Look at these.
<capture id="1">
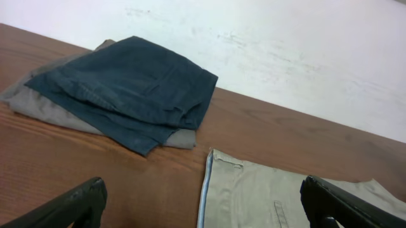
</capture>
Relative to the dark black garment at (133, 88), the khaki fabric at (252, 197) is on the right in the image.
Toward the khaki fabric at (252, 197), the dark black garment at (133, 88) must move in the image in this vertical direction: down.
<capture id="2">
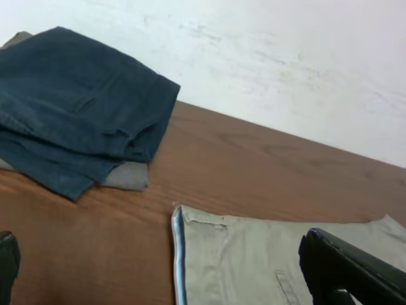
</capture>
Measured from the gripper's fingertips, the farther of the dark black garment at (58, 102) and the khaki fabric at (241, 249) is the dark black garment.
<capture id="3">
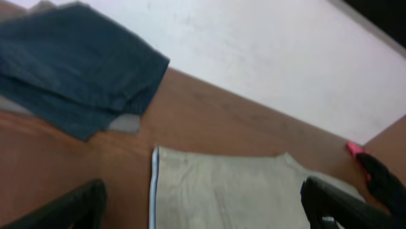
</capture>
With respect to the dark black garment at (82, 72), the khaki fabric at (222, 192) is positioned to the right in the frame.
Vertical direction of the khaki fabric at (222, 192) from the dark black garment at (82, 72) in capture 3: down
